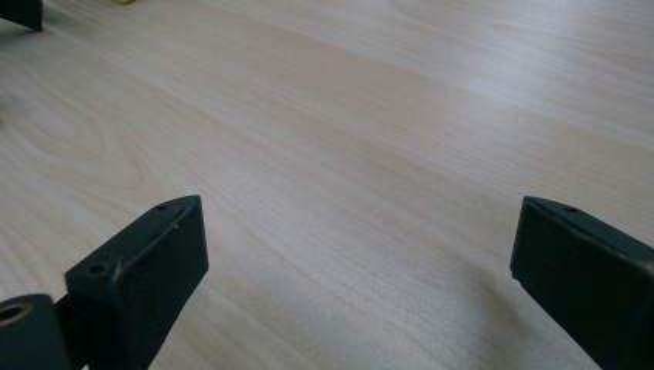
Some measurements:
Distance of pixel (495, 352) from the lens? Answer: 9.4 centimeters
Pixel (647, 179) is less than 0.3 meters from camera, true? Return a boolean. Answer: true
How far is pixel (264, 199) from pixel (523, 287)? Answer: 9.2 centimeters
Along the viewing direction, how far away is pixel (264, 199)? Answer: 13.1 centimeters
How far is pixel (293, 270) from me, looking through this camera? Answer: 11.3 centimeters
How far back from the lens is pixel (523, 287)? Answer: 9.8 centimeters
